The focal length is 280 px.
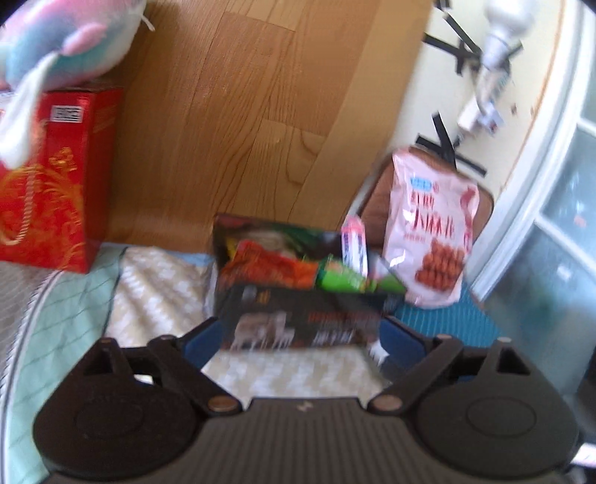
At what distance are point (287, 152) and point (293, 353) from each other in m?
0.24

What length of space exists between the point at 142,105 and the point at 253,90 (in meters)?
0.13

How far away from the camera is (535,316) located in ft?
1.48

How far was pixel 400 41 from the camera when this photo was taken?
27.5 cm

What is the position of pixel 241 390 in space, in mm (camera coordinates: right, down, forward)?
(-54, 114, 210)

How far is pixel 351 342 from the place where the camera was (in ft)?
0.92

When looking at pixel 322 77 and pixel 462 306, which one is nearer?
pixel 322 77

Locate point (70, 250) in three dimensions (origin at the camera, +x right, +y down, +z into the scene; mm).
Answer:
(-245, -5, 212)

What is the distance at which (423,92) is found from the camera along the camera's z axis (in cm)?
34.6

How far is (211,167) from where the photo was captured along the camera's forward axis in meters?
0.32

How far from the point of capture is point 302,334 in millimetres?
245

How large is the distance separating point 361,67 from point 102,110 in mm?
304

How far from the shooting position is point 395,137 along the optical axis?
1.251 feet

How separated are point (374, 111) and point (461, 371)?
0.34 meters

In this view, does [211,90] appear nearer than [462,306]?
Yes

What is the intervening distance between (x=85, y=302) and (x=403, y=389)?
286 mm

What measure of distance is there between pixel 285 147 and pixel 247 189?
0.250ft

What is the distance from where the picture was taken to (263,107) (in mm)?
290

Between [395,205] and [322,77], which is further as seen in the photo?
[395,205]

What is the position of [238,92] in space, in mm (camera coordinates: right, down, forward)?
(-76, -186, 272)

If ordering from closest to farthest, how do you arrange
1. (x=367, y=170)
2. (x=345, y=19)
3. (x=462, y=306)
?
(x=345, y=19), (x=367, y=170), (x=462, y=306)

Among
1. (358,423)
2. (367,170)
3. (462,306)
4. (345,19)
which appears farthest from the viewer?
(462,306)

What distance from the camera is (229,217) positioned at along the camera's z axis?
298 mm
